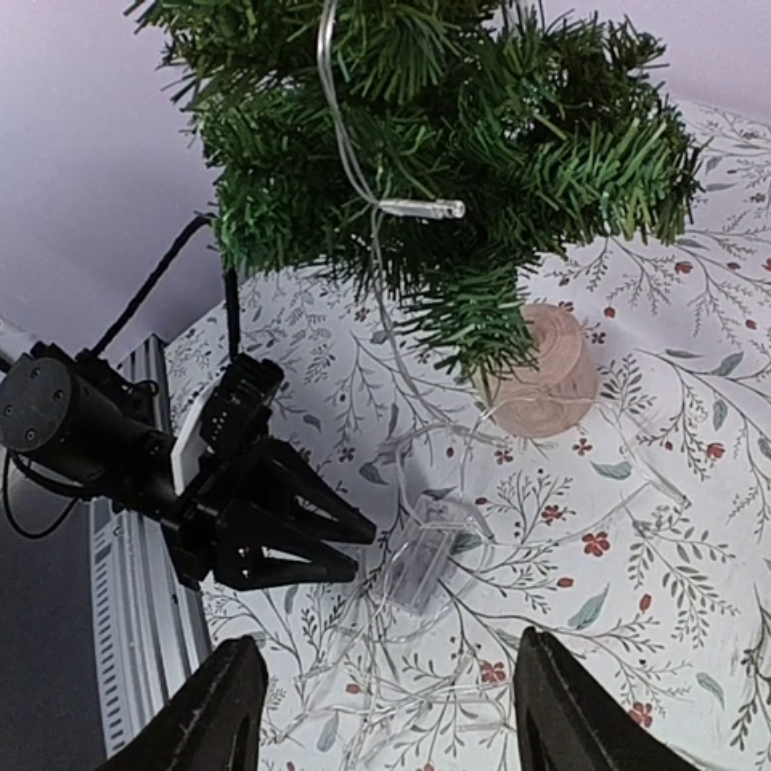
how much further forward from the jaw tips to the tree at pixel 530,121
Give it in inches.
5.2 inches

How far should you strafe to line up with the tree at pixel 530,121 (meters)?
0.053 meters to the right

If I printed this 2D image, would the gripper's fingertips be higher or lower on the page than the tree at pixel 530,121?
lower

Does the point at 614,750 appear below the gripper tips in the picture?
yes

